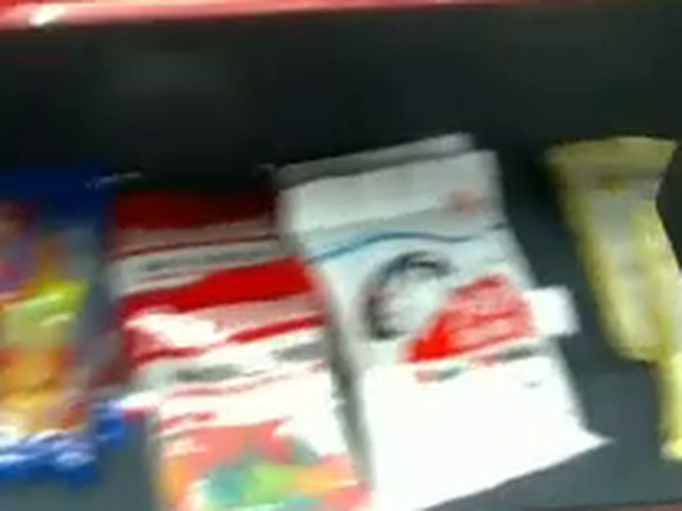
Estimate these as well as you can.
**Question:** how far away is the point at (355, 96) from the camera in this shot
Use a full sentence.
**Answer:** The camera sees the point at (355, 96) at a depth of 759 mm.

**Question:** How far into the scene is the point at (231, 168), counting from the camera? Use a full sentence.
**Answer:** Seen from the camera, the point at (231, 168) lies at a depth of 783 mm.

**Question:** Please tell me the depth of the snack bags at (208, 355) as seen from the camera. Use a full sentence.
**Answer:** The z-distance from the camera to the snack bags at (208, 355) is 634 mm.

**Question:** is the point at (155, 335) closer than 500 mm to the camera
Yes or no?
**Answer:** No

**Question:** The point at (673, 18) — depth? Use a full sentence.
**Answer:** From the viewpoint of this photo, the point at (673, 18) is 766 mm away.

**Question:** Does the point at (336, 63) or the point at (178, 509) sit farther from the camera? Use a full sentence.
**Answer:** Of the point at (336, 63) and the point at (178, 509), the one with the larger depth is the point at (336, 63).

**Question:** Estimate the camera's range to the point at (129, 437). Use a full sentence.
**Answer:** The point at (129, 437) has a depth from the camera of 627 mm.

